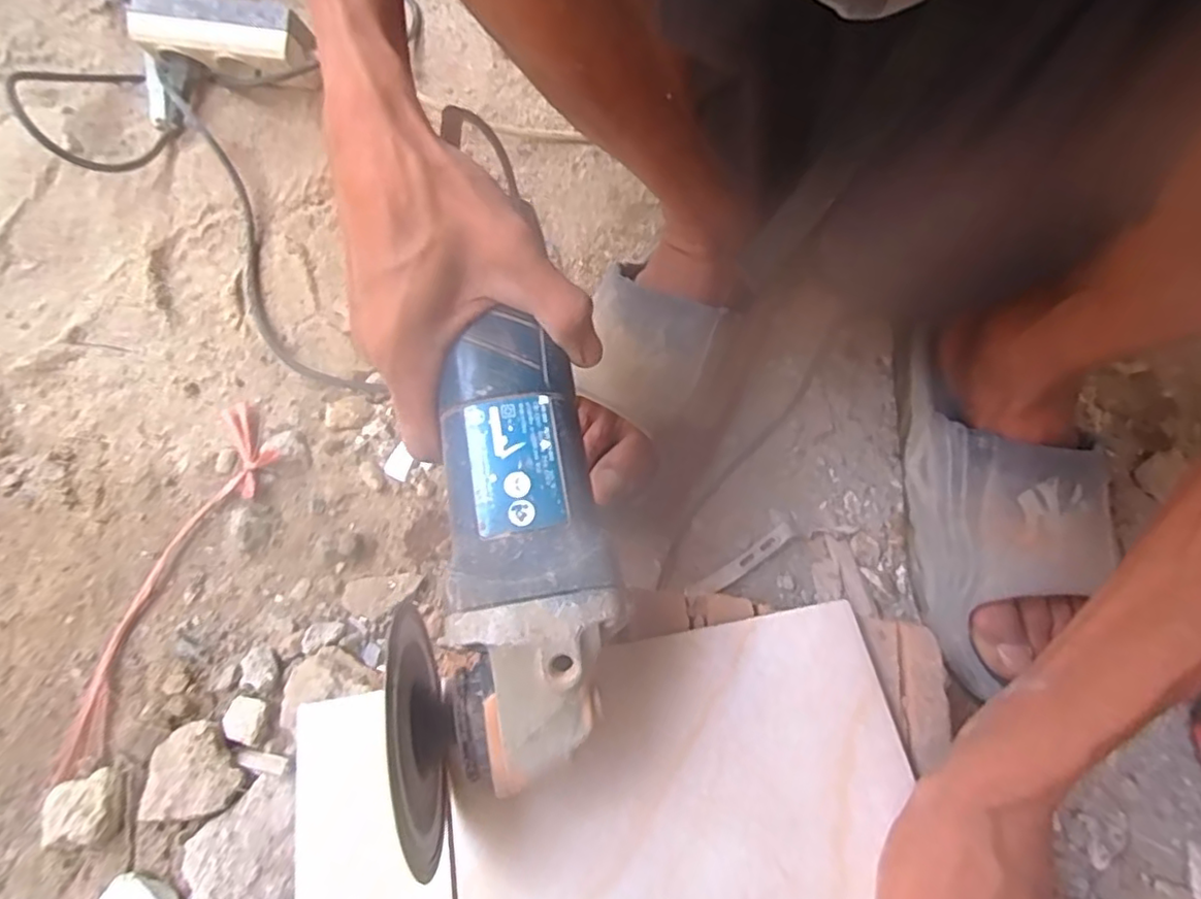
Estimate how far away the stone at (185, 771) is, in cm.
36.1
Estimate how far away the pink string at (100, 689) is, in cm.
41.1
